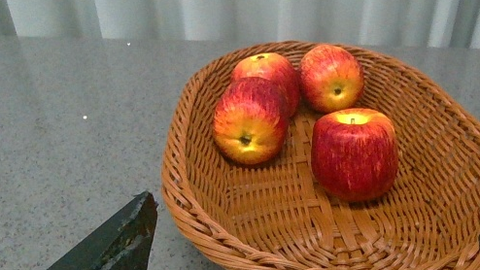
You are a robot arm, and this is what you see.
Operator: Which half of the photo would a careless crop have to discard to lose the apple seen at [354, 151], right or left?
Robot: right
Operator: To slide the apple away from the centre of the photo, which side of it should I push, right or left?
Robot: left
